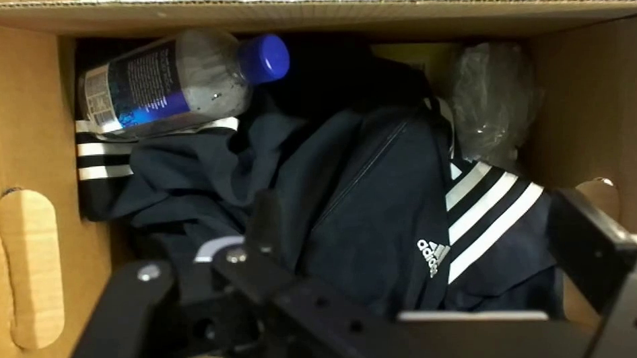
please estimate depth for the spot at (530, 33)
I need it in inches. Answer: 15.3 in.
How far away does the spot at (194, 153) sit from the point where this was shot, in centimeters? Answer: 37.7 cm.
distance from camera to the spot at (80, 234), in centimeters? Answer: 40.4 cm.
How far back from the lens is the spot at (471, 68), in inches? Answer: 15.8 in.
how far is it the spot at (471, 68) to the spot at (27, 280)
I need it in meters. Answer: 0.355 m.
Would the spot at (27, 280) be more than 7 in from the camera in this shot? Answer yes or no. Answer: Yes.
